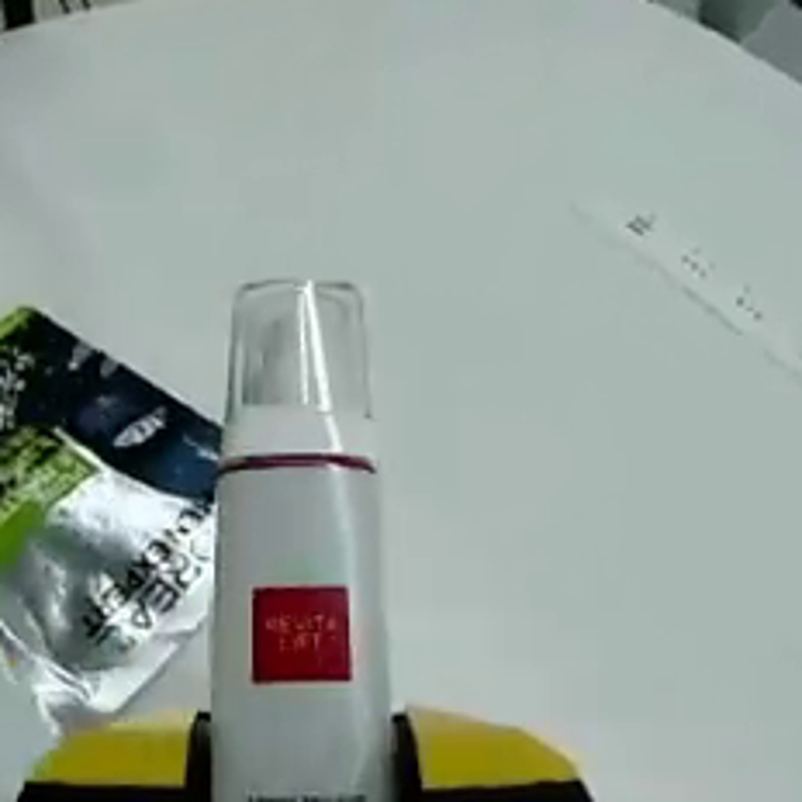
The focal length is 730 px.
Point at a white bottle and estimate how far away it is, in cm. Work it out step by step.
Pixel: (302, 668)
Endpoints: (216, 623), (382, 620)
Span in pixels = √((382 − 216)² + (623 − 620)²) = 166 px
True span ≈ 2.6 cm
Depth = focal length × true span ÷ span in pixels = 730 × 2.6 ÷ 166 = 11.4 cm
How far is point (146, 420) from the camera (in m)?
0.271
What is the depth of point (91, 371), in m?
0.286
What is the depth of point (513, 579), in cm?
24.1
